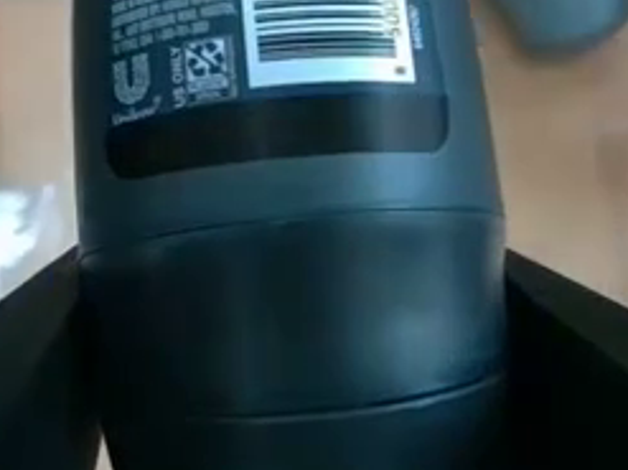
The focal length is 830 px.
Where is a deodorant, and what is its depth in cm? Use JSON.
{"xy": [291, 209], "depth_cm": 7.4}
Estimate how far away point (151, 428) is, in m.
0.078
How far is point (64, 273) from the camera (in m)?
0.094
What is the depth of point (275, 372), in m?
0.073
